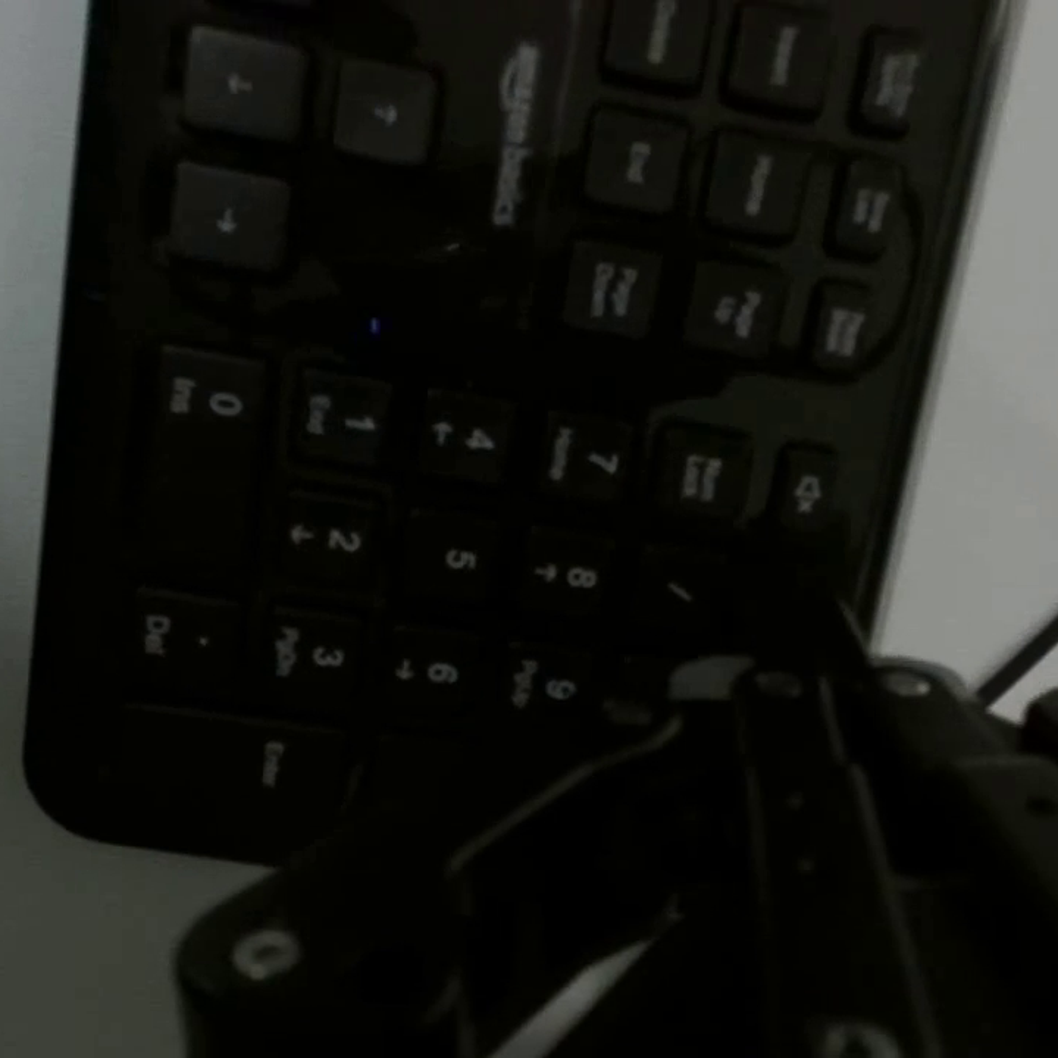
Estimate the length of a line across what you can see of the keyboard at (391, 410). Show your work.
Real size ≈ 13.6 cm
Endpoints: (56, 381), (908, 456)
Apparent size = √((908 - 56)² + (456 - 381)²) = 855 px
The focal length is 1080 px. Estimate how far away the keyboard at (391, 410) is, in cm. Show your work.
Depth = focal length × real size / apparent size = 1080 × 13.6 / 855 = 17.2 cm
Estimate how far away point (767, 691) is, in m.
0.126
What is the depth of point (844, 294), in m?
0.171
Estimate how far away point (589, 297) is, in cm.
16.7
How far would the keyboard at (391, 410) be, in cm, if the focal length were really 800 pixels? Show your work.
Depth = focal length × real size / apparent size = 800 × 13.6 / 855 = 12.7 cm
